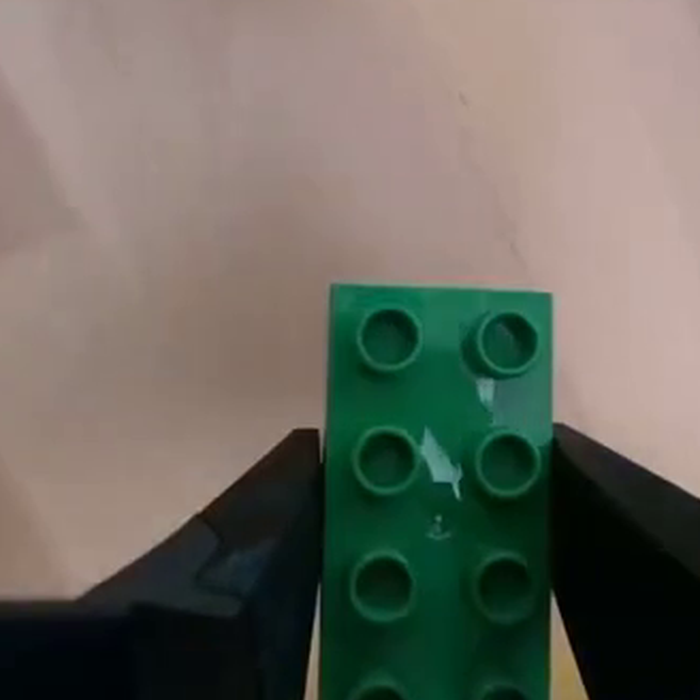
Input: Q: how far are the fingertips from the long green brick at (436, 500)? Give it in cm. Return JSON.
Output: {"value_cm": 1.7}
